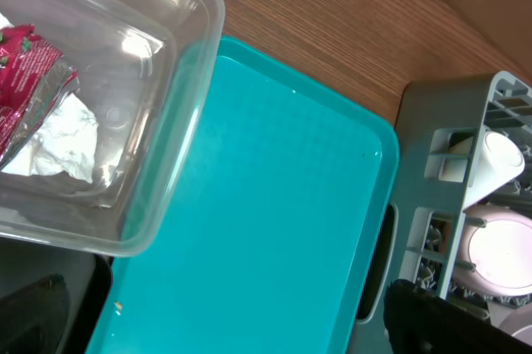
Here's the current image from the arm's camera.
Question: Please estimate the fingertips' distance from the teal tray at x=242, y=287.
Answer: 277mm.

Question: to reach the red snack wrapper do the jaws go right?
Answer: No.

Question: How far must the end effector move forward until its tips are level with the red snack wrapper?
Answer: 146mm.

Question: In the picture from the camera on the wrist, what's the up/down difference between the red snack wrapper and the gripper's direction line?
Answer: 34mm up.

